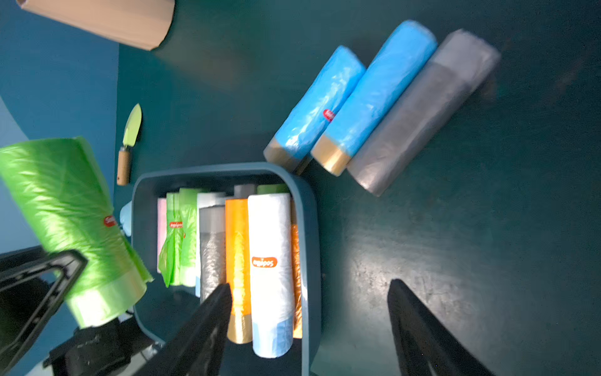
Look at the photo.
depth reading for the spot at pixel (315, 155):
24.2cm.
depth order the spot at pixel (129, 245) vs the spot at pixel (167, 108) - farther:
The spot at pixel (167, 108).
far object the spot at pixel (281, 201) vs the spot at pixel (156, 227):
The spot at pixel (156, 227).
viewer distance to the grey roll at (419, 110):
19.3cm.
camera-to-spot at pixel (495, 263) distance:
19.3cm.
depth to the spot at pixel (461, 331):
20.5cm.
